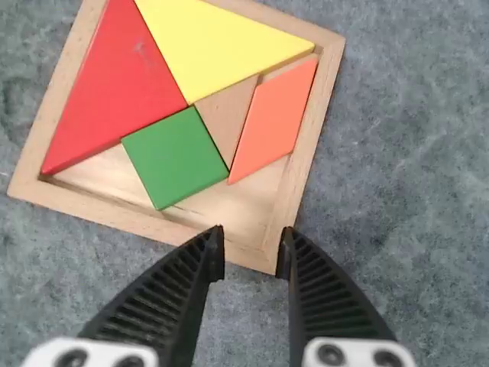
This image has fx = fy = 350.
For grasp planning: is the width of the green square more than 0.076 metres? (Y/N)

N.

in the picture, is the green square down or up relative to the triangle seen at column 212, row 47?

Down.

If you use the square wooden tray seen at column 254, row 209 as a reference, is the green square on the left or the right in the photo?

Left.

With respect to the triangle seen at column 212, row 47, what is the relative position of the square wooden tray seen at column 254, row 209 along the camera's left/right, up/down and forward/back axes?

Right 0.020 metres, then down 0.078 metres, then back 0.003 metres.

